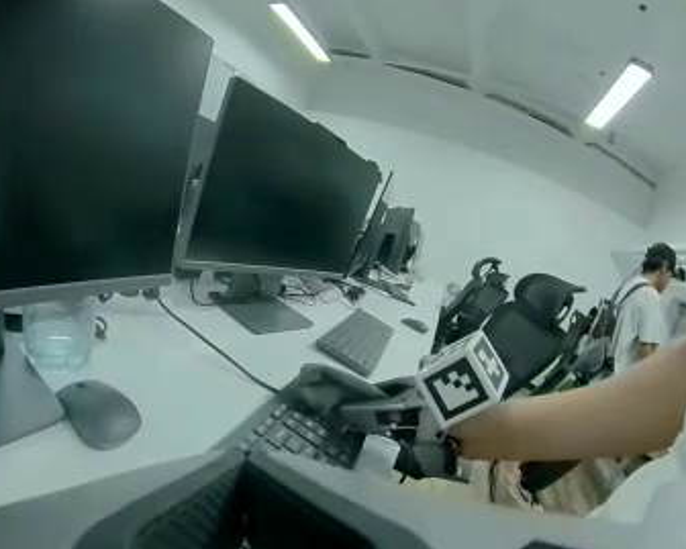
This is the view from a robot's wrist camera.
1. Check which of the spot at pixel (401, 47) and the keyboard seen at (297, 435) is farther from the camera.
The spot at pixel (401, 47) is deeper.
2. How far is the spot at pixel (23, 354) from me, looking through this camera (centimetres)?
22.8 cm from the camera.
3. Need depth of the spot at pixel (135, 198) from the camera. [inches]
About 10.8 in.
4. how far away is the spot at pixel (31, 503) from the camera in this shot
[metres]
About 0.036 m from the camera.
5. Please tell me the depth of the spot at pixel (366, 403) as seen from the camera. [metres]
Looks like 0.379 m.
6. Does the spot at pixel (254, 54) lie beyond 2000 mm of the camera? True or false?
True.
